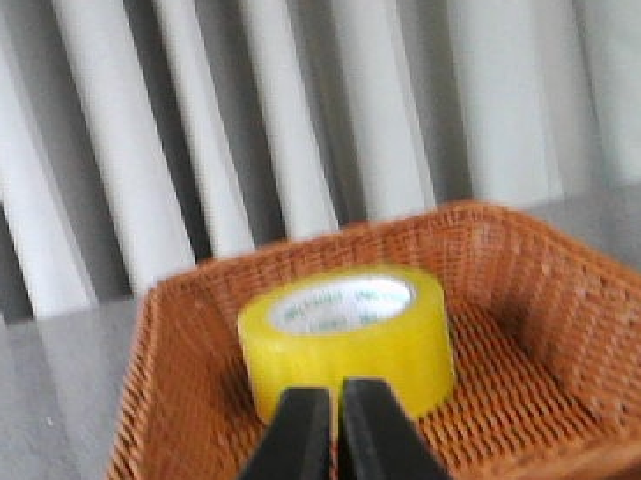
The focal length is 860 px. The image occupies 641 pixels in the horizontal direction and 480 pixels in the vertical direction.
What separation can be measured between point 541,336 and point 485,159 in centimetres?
37.3

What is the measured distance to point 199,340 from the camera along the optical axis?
1.794ft

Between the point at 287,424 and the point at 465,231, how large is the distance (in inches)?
19.01

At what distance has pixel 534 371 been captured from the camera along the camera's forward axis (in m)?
0.450

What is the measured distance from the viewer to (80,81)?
29.59 inches

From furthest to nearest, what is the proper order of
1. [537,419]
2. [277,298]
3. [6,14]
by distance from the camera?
[6,14], [277,298], [537,419]

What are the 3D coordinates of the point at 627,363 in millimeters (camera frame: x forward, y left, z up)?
(379, -136, -54)

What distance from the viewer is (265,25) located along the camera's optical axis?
0.746m

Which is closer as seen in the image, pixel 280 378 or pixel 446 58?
pixel 280 378

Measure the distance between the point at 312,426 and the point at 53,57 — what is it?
2.377ft

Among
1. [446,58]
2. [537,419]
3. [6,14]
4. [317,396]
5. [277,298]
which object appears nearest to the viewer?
[317,396]

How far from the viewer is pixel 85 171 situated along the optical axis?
78.6 centimetres

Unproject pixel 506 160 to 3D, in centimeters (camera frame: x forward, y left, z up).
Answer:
(80.1, -17.4, 7.4)

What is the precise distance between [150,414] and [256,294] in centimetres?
20.1

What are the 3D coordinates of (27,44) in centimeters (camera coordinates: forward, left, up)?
(74.1, 24.8, 16.6)

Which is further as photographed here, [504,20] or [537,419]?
[504,20]

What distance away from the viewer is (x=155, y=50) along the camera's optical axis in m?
0.769

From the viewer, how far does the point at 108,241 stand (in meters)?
0.805

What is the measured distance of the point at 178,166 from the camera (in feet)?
2.586

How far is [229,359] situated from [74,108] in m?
0.341

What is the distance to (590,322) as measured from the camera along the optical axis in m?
0.412

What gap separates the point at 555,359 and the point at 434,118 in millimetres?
415

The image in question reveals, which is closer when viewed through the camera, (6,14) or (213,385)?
(213,385)
